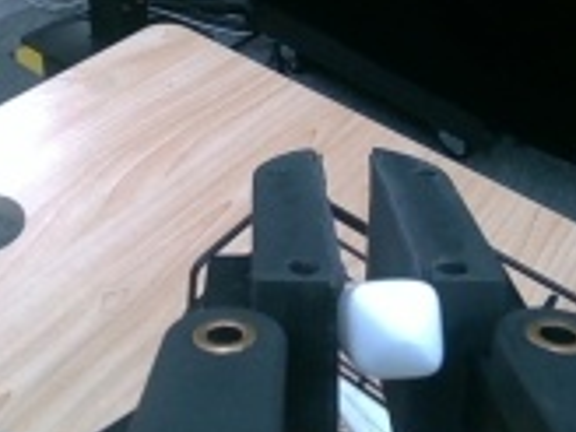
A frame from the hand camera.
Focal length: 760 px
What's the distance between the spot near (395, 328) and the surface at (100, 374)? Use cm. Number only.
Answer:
33.3
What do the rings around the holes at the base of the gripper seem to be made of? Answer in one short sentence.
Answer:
They seem to be made of a brass-coloured metal.
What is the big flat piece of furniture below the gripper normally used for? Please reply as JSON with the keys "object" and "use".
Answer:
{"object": "table", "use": "providing a flat surface to work at or put things on"}
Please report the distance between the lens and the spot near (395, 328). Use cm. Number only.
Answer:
7.8
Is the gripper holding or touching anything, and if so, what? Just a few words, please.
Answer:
Apparently a small white rounded object
